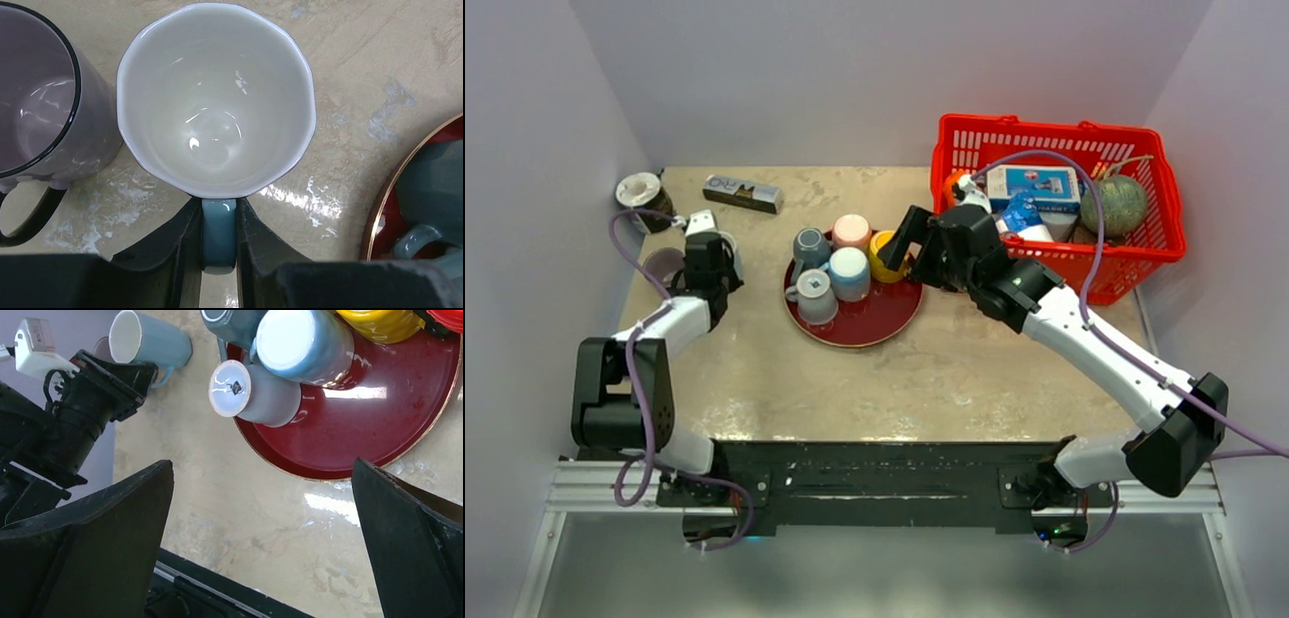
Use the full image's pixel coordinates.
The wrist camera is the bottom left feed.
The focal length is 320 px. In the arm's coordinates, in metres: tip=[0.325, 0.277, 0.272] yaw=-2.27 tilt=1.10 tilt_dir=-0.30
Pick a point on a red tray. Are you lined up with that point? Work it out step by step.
Red tray: pixel (387, 431)
Going straight down, the gripper lands at: (396, 460)
Error right in the image ≈ -0.014 m
Error up in the image ≈ 0.032 m
Image right, in the arm's axes = (cos(yaw), sin(yaw)) = (cos(-2.27), sin(-2.27)) = (-0.644, -0.765)
Image up, in the arm's axes = (-sin(yaw), cos(yaw)) = (0.765, -0.644)
Move = error right · image right + error up · image up = -0.014 · (-0.644, -0.765) + 0.032 · (0.765, -0.644) = (0.033, -0.010) m
Target = tip + move = (0.325, 0.277) + (0.033, -0.010) = (0.358, 0.267) m
Distance to move = √(0.033² + (-0.010)²) = 0.034 m
Lined up (within 0.02 m)? 0.034 ≥ 0.02, so no
